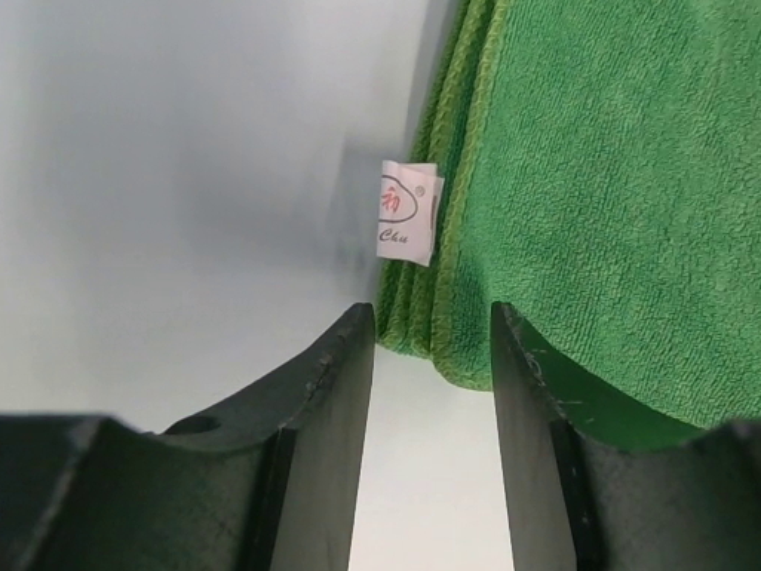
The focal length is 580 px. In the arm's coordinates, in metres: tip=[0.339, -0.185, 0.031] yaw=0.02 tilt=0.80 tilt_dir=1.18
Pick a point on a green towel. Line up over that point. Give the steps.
Green towel: pixel (674, 172)
Going straight down, the gripper lands at: (425, 312)
Error right in the image ≈ 0.074 m
Error up in the image ≈ 0.035 m
Image right, in the arm's axes = (cos(yaw), sin(yaw)) = (cos(0.02), sin(0.02)) = (1.000, 0.020)
Image up, in the arm's axes = (-sin(yaw), cos(yaw)) = (-0.020, 1.000)
Move = error right · image right + error up · image up = 0.074 · (1.000, 0.020) + 0.035 · (-0.020, 1.000) = (0.073, 0.036) m
Target = tip + move = (0.339, -0.185) + (0.073, 0.036) = (0.412, -0.149) m
Length of the move = √(0.073² + 0.036²) = 0.081 m
Lined up to begin with (within 0.02 m)? 0.081 ≥ 0.02, so no
